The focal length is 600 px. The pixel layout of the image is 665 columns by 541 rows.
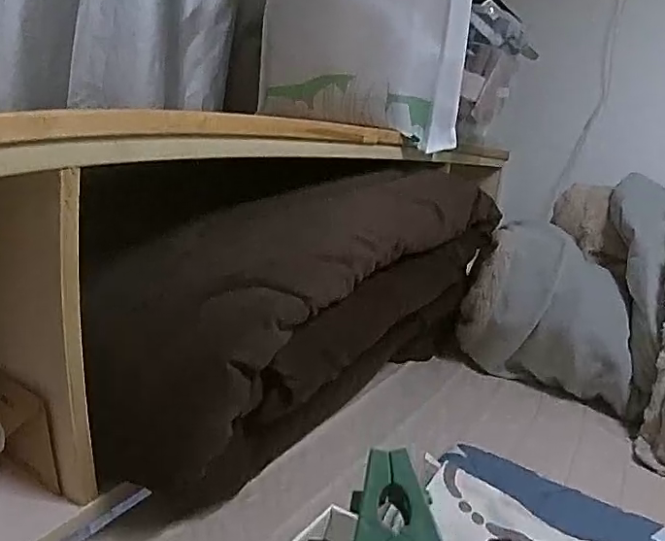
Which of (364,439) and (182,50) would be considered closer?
(364,439)

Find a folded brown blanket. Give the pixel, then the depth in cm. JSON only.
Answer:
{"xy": [293, 305], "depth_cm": 46.4}

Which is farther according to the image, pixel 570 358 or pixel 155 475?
pixel 570 358

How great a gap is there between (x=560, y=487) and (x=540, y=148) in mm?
841

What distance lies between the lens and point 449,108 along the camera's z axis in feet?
2.557

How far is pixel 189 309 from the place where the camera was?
43.0cm

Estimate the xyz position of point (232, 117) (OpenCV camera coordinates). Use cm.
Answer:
(-8.1, -12.5, 46.5)

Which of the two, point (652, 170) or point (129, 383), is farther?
point (652, 170)

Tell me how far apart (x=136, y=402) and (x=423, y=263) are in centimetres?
40.5

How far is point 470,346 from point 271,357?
44.6cm

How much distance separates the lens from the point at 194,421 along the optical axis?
1.328 feet

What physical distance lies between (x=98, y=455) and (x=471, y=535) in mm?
299

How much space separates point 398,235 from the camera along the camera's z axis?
0.622m

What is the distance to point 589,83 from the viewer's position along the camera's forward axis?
1108 mm

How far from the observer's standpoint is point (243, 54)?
86.8 cm

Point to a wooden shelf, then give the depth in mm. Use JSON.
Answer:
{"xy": [41, 140], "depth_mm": 320}

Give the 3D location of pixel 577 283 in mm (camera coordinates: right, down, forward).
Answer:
(331, 8, 768)

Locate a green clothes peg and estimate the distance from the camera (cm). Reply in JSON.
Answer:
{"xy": [395, 528], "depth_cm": 10.8}

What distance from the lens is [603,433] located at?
717 millimetres

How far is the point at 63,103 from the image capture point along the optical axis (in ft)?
2.199
